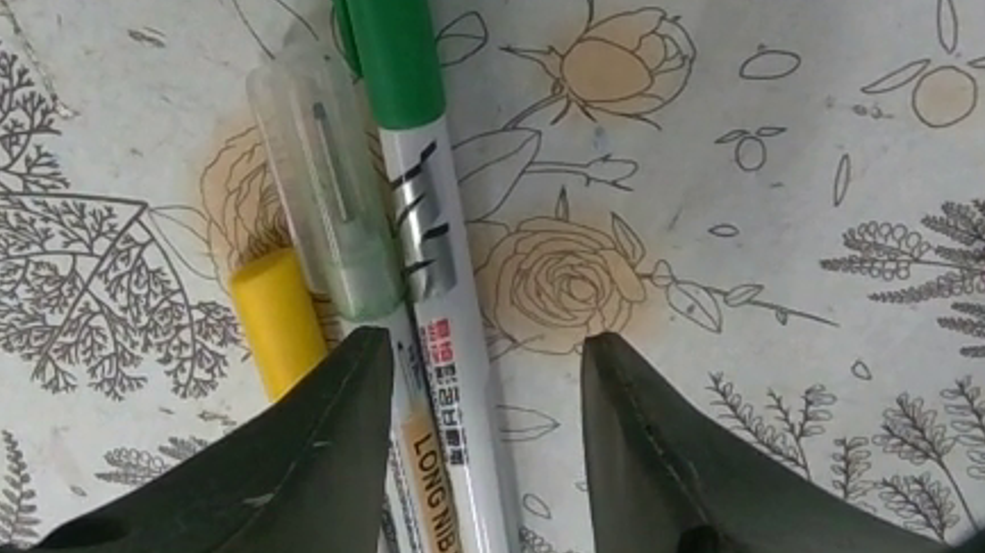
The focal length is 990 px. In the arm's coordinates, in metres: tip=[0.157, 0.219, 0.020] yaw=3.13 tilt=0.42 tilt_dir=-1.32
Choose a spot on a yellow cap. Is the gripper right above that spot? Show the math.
Yellow cap: pixel (271, 290)
Spot straight below the gripper: (497, 302)
Error right in the picture ≈ -0.036 m
Error up in the picture ≈ 0.004 m
Picture right, in the arm's axes = (cos(yaw), sin(yaw)) = (cos(3.13), sin(3.13)) = (-1.000, 0.012)
Picture up, in the arm's axes = (-sin(yaw), cos(yaw)) = (-0.012, -1.000)
Move = error right · picture right + error up · picture up = -0.036 · (-1.000, 0.012) + 0.004 · (-0.012, -1.000) = (0.036, -0.004) m
New position = tip + move = (0.157, 0.219) + (0.036, -0.004) = (0.193, 0.215) m
Distance to move = √(0.036² + (-0.004)²) = 0.036 m
Lined up (within 0.02 m)? 0.036 ≥ 0.02, so no
